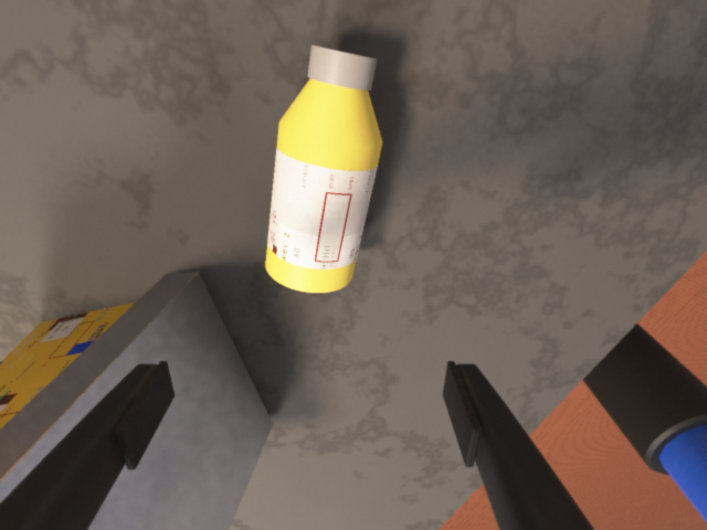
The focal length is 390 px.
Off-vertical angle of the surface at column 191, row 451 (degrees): 15°
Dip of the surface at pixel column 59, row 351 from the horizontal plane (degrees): 90°
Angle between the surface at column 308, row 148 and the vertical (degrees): 67°
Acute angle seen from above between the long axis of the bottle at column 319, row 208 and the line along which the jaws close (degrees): 80°
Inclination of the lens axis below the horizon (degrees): 60°
